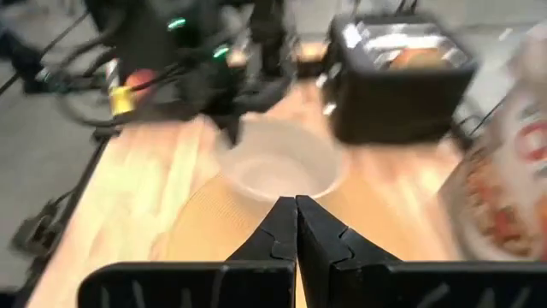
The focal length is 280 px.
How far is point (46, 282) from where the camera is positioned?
39.4 centimetres

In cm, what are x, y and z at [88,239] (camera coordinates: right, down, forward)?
(-28.9, 13.4, 43.6)

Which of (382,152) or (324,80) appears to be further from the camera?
(324,80)

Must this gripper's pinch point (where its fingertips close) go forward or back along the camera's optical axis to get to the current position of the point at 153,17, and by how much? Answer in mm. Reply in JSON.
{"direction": "forward", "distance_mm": 115}

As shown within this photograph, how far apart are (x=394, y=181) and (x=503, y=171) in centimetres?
20.9

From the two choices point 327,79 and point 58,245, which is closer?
point 58,245

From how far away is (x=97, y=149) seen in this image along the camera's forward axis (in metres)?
0.575

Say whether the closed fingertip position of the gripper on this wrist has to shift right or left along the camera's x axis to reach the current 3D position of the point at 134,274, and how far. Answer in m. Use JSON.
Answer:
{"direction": "left", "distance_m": 0.028}

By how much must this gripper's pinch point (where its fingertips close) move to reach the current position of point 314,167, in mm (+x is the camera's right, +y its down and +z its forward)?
(55, -1, 314)

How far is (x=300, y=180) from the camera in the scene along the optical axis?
0.422 meters

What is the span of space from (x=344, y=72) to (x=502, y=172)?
0.276 meters

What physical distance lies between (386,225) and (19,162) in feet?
7.312

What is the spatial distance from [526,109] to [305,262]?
12.40 inches

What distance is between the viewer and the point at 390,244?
0.418m

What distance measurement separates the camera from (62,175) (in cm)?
167.6

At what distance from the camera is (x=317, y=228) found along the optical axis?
76mm

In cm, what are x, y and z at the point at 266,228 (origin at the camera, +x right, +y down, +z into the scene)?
(-0.1, 2.0, 7.5)

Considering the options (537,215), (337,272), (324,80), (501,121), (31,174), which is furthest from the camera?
(31,174)

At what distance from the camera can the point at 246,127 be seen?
0.419 m

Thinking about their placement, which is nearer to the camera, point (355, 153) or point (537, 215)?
point (537, 215)

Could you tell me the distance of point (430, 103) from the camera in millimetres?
481

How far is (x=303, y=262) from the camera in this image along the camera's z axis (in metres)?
0.088

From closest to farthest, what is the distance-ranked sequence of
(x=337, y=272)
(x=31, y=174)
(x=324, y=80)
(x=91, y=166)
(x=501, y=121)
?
(x=337, y=272)
(x=501, y=121)
(x=91, y=166)
(x=324, y=80)
(x=31, y=174)

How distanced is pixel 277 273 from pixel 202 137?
0.575 m

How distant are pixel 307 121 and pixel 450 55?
0.286m

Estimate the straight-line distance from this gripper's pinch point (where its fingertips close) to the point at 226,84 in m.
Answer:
0.242

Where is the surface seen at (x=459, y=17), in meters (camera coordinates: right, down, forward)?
(1.916, -1.402, 2.789)
